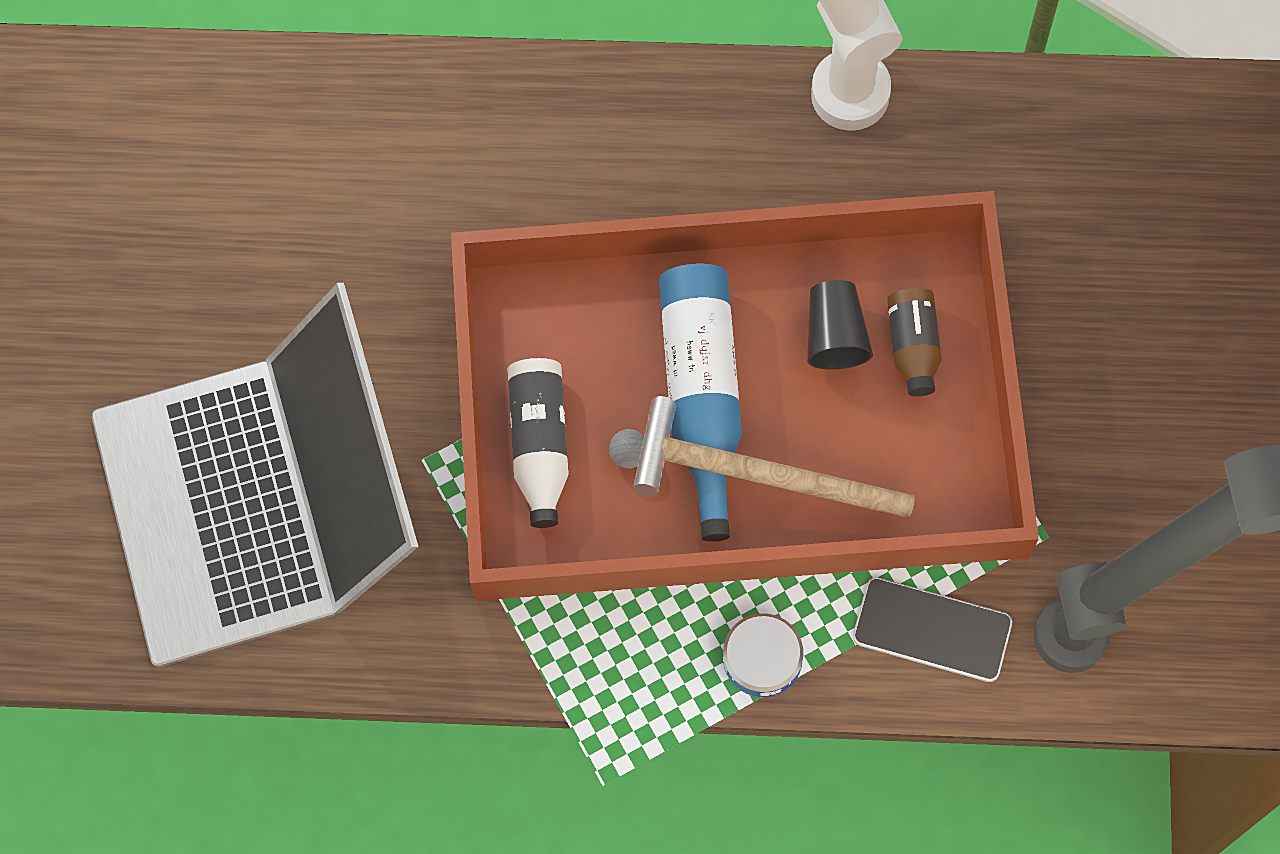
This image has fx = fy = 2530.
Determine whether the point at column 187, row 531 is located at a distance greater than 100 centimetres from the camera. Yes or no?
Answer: Yes
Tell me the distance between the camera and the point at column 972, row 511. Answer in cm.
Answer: About 274 centimetres
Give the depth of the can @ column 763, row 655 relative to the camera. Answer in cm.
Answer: About 266 centimetres
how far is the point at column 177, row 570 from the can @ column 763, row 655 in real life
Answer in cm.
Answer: About 64 centimetres
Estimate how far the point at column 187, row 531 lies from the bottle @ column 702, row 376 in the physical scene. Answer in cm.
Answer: About 58 centimetres
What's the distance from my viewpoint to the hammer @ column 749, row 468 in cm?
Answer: About 269 centimetres
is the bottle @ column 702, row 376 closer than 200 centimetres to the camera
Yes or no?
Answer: No
